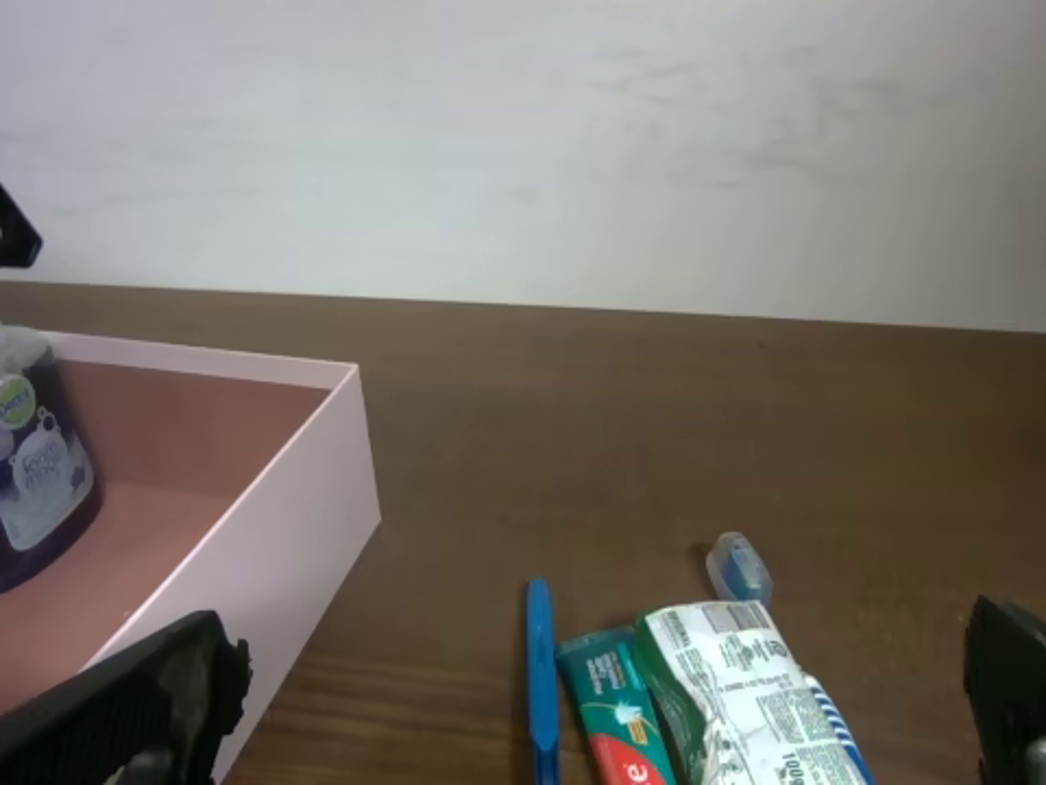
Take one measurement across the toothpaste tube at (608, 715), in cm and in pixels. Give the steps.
True size ≈ 2.6 cm
Endpoints: (583, 723), (650, 704)
Size in pixels = √((650 - 583)² + (723 - 704)²) = 70 px
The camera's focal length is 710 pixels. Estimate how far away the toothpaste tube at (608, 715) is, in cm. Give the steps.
Depth = focal length · true size / size in pixels = 710 · 2.6 / 70 = 26.4 cm
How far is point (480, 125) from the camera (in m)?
0.555
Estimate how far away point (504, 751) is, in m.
0.261
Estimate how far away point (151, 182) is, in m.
0.600
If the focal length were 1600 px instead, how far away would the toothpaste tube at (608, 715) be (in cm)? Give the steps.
Depth = focal length · true size / size in pixels = 1600 · 2.6 / 70 = 59.4 cm
